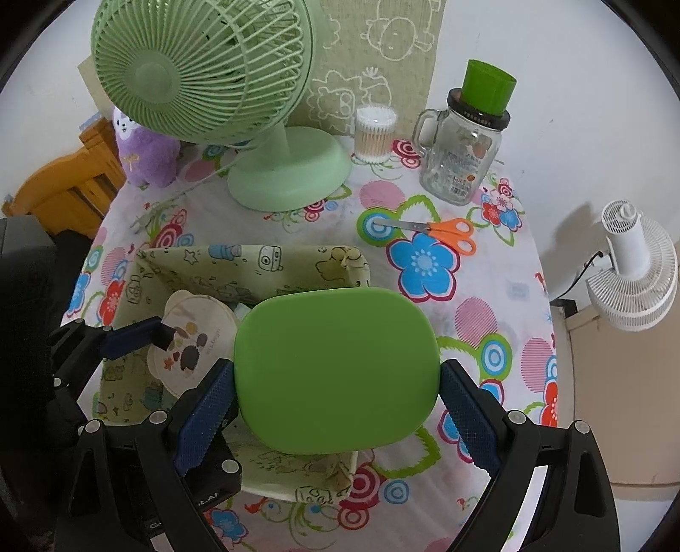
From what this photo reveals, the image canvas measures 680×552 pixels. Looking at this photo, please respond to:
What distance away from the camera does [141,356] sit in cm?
17.5

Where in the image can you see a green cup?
(487, 87)

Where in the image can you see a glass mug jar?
[466, 157]

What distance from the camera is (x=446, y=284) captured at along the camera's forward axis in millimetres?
263

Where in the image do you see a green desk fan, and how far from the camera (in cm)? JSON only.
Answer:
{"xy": [238, 85], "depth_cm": 12.1}

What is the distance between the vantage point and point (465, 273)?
268mm

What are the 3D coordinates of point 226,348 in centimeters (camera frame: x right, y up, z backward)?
(-6.9, -3.6, -14.9)

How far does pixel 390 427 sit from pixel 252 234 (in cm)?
26.0

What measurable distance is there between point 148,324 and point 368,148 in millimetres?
326

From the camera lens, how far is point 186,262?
17.7 centimetres

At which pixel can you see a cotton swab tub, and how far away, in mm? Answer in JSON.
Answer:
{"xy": [374, 134], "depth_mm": 290}

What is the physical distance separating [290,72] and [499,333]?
30.2 cm

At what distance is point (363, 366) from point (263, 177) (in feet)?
0.937

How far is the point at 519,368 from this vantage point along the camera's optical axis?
22.4 cm

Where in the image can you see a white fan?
(633, 263)

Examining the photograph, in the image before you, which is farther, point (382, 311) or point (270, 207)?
point (270, 207)

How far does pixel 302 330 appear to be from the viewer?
10.8cm

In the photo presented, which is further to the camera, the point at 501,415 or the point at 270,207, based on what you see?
the point at 270,207

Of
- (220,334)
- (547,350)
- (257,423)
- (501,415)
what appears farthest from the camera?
(547,350)

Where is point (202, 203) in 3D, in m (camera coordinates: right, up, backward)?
(-0.190, 0.122, -0.317)

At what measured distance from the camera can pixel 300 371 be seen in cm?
10.4

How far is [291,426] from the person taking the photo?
99mm

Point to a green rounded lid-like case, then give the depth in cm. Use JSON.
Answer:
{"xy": [336, 365], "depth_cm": 10.5}
